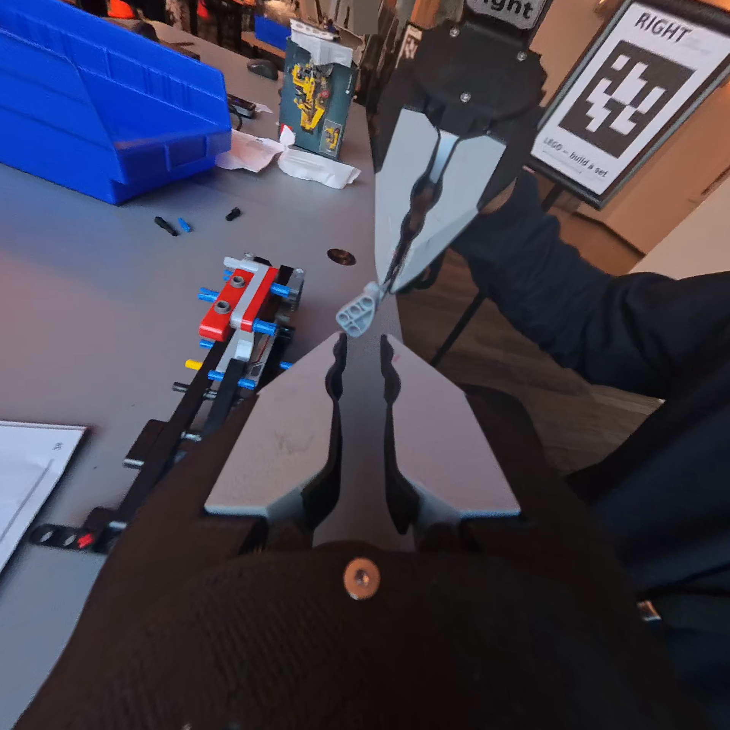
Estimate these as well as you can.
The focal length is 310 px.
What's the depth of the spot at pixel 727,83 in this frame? 3887 mm
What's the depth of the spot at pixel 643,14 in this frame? 572 mm
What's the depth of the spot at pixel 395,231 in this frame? 166 mm
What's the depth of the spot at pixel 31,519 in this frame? 125 mm
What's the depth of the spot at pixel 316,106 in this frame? 560 mm
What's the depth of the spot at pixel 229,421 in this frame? 85 mm
